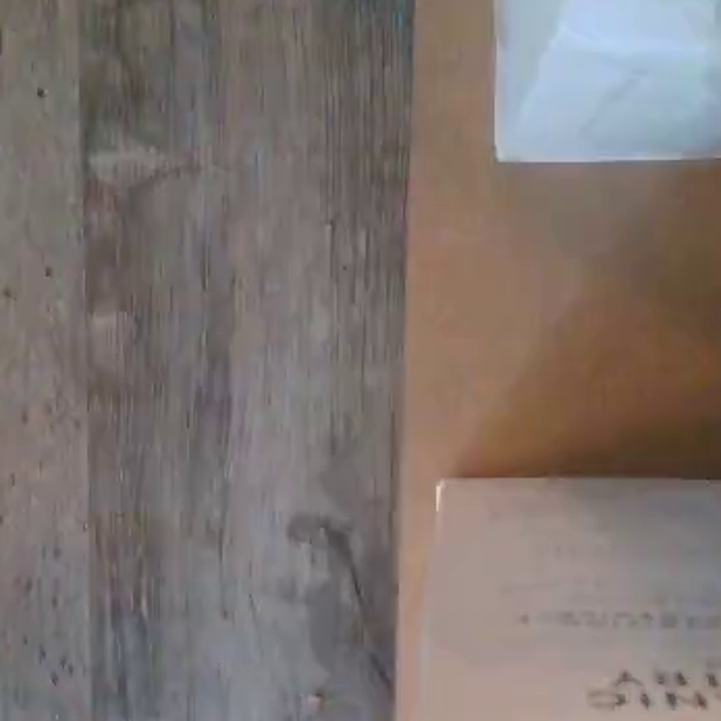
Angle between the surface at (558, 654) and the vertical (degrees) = 2
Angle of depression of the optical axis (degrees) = 84
